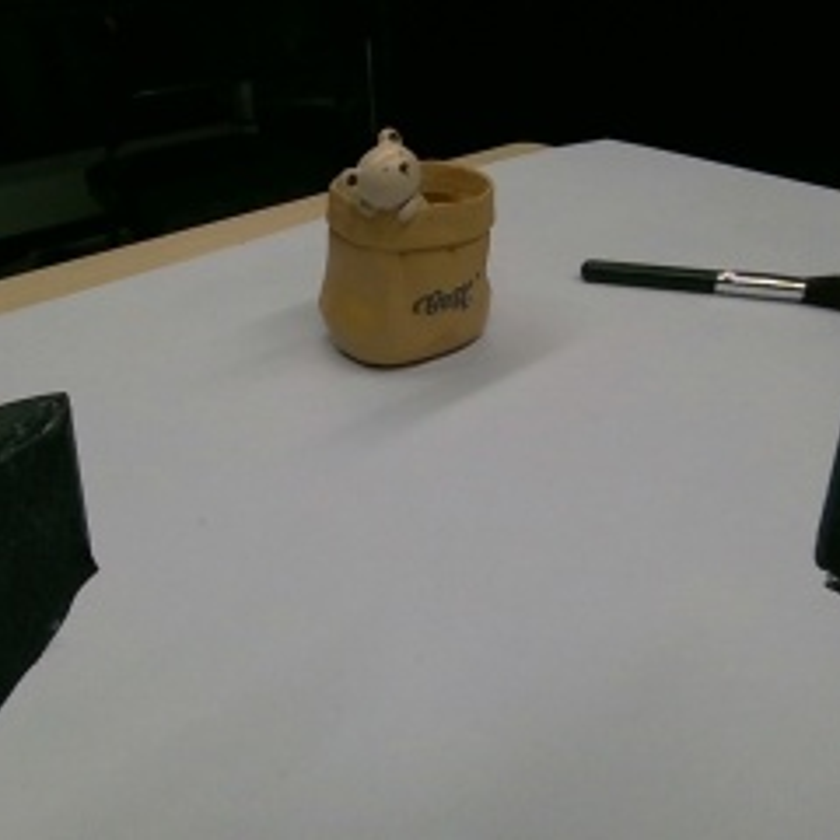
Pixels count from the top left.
Operator: I need the width of the pot. Report lengths in metres. Digits only.
Robot: 0.075
Operator: How far is the pot from where the picture was taken (metres)? Digits only.
Robot: 0.338
